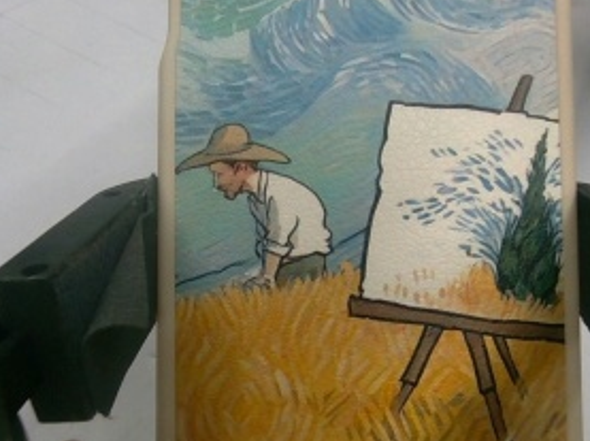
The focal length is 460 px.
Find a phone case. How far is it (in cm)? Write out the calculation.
Pixel: (369, 303)
Opposite edges: (160, 234), (574, 234)
Size in pixels = 574 - 160 = 414 px
Real size ≈ 7.9 cm
Distance from the camera = focal length · real size / size in pixels = 460 · 7.9 / 414 = 8.8 cm
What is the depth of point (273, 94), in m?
0.092
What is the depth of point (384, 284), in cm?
8.6
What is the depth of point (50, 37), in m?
0.283
